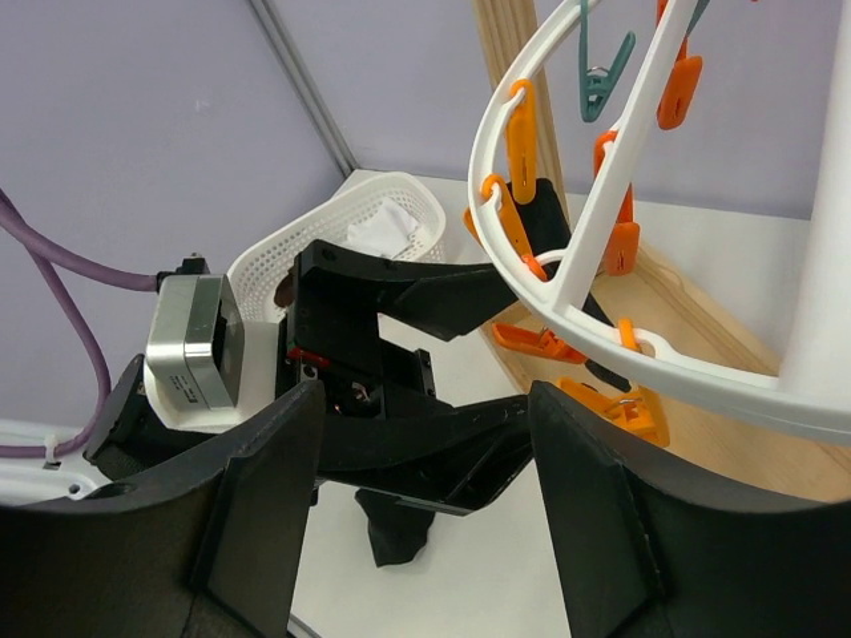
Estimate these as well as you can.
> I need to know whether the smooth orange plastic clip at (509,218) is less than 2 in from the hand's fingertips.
No.
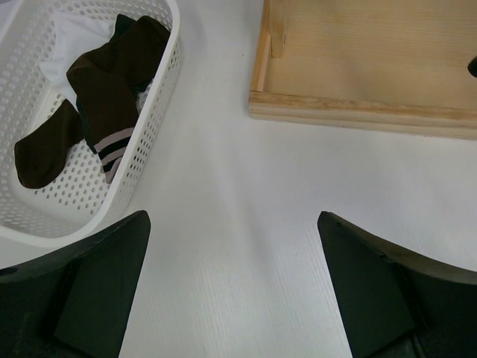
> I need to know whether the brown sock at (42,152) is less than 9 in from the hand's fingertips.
No.
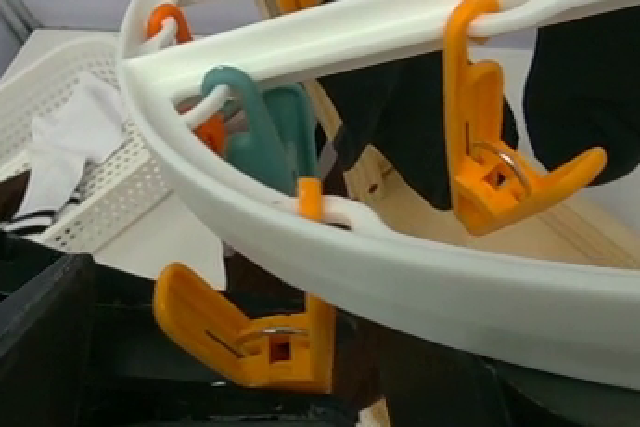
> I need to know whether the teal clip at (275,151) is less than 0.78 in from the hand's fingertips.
No.
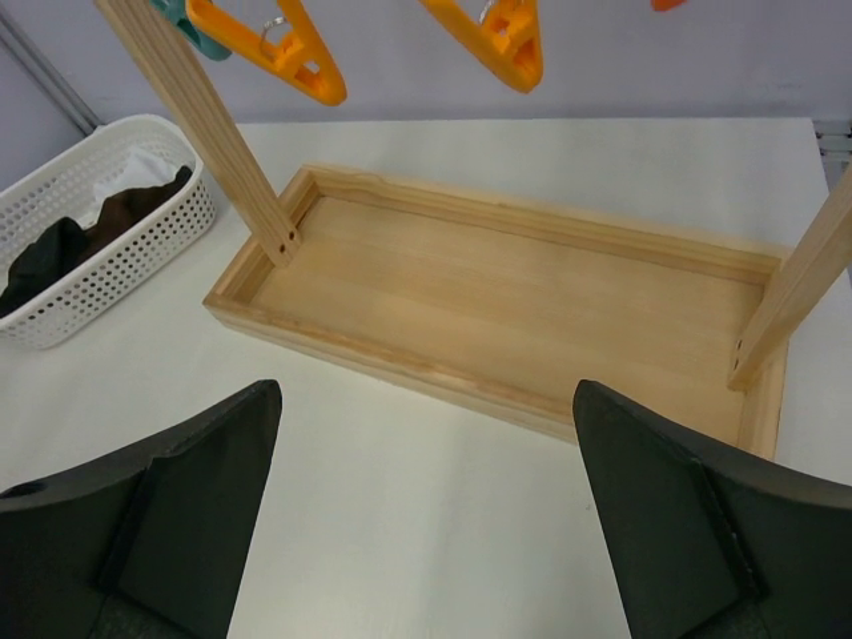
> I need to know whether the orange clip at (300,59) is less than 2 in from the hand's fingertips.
No.
